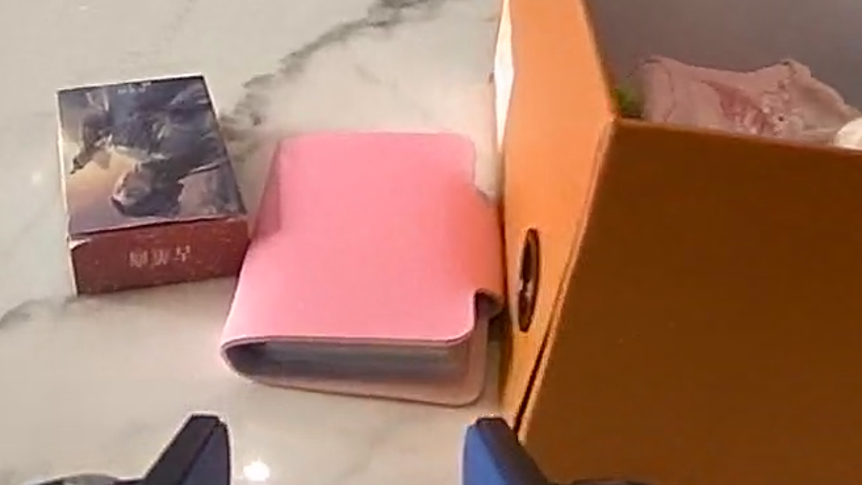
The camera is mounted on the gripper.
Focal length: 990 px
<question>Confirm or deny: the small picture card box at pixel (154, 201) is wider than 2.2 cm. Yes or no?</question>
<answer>Yes.</answer>
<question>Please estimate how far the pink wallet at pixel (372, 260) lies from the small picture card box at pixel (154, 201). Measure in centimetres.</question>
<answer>7.0</answer>
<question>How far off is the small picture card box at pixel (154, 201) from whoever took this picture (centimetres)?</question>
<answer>30.3</answer>
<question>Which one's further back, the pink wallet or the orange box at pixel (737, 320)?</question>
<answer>pink wallet</answer>
